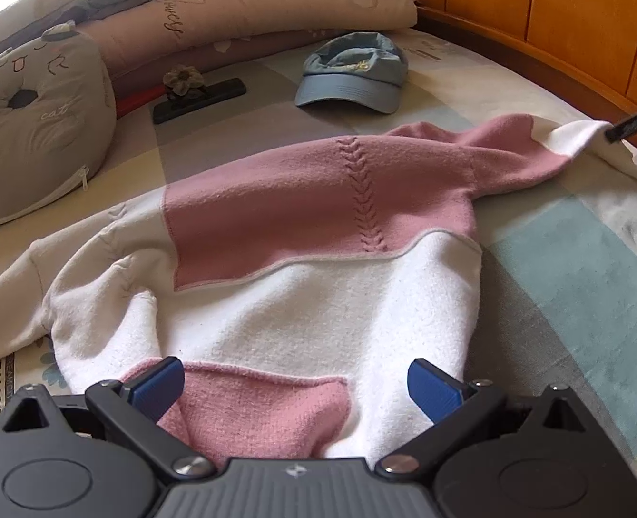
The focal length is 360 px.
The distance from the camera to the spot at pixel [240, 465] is 0.059 metres.
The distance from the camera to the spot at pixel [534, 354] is 0.230 metres.
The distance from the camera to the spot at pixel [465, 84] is 0.540 metres.
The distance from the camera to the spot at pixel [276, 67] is 0.611 metres.
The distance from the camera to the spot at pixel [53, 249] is 0.284 metres.
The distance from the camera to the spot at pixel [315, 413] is 0.187 metres.
